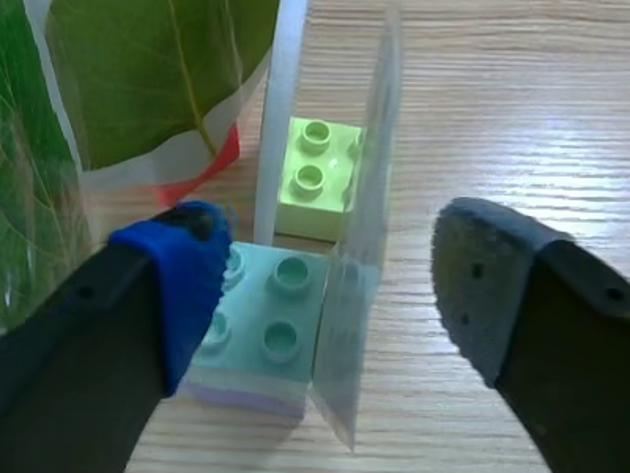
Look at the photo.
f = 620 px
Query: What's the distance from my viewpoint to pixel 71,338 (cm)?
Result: 8.3 cm
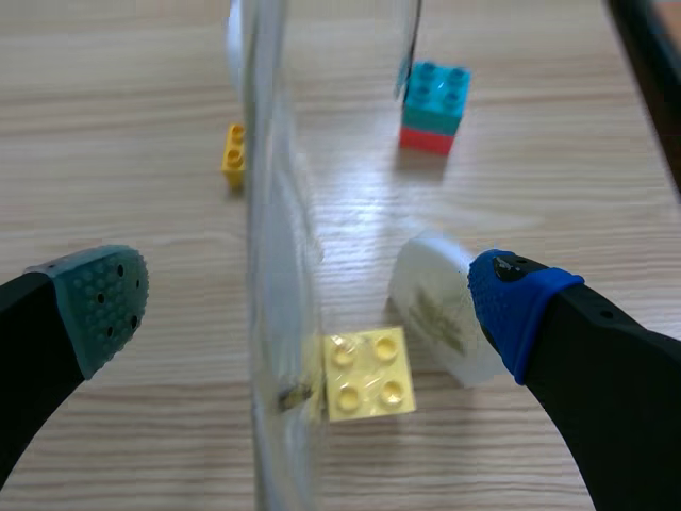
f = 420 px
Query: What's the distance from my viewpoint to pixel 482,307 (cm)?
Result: 10.8 cm
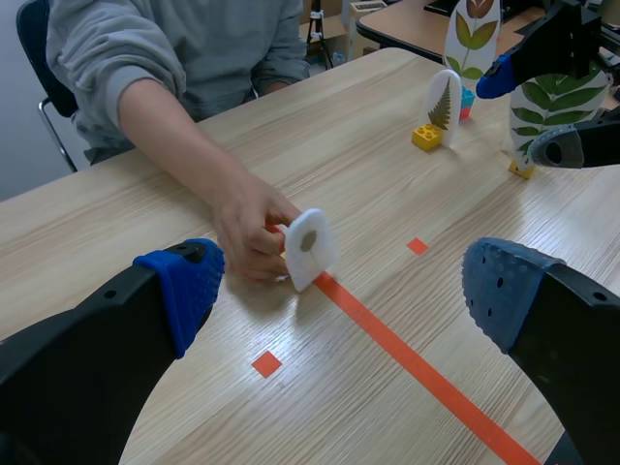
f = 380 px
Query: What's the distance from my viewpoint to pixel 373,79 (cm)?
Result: 71.4 cm
